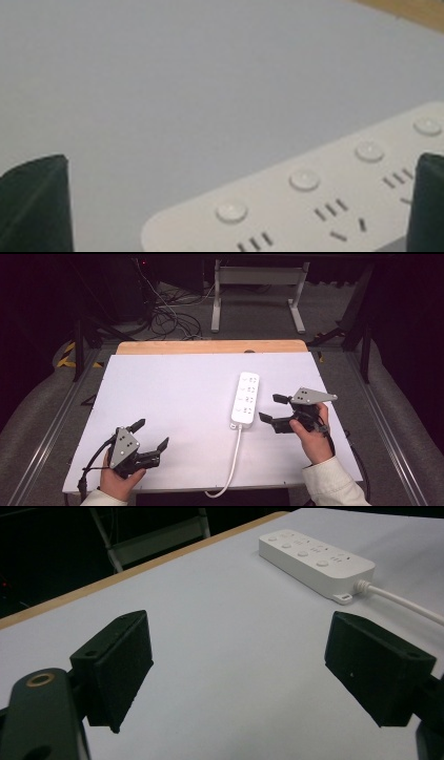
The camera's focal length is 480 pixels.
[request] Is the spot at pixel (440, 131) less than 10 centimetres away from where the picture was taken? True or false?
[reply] false
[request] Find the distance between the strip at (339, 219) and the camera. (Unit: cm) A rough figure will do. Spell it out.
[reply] twenty-two centimetres
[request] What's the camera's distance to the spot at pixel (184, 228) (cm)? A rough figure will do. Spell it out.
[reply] twenty-two centimetres
